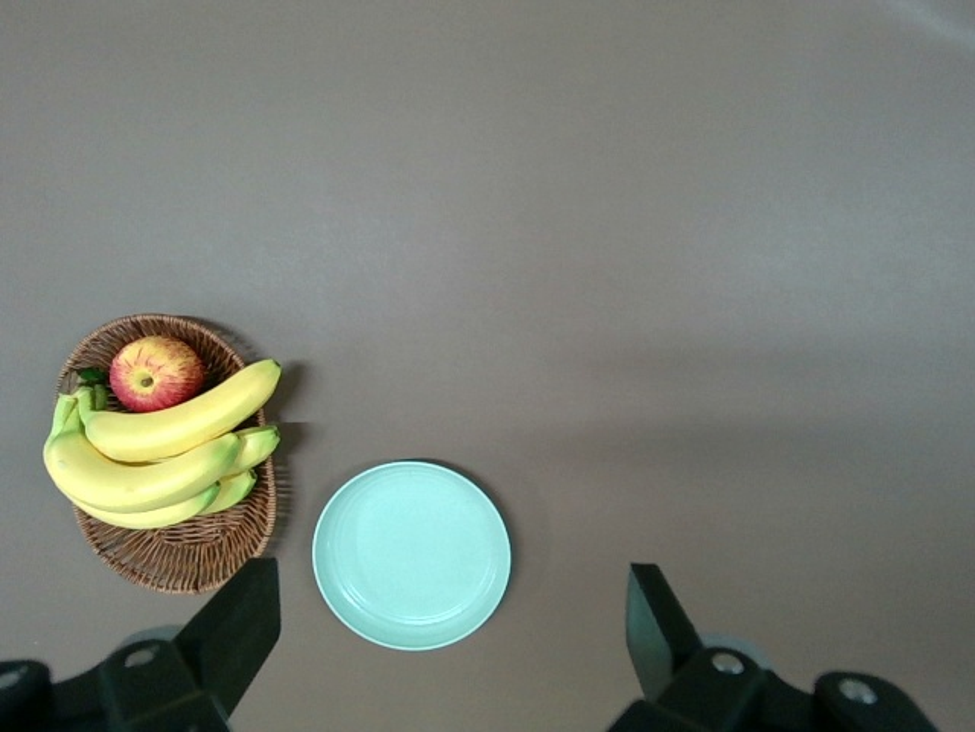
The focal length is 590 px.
If you could just squeeze the plate located at [412, 548] through an opening, would the apple located at [157, 372] make it through that same opening?

yes

On a crowded shelf, which would be harder to squeeze into a gap, the apple located at [157, 372] or the plate located at [412, 548]?

the plate

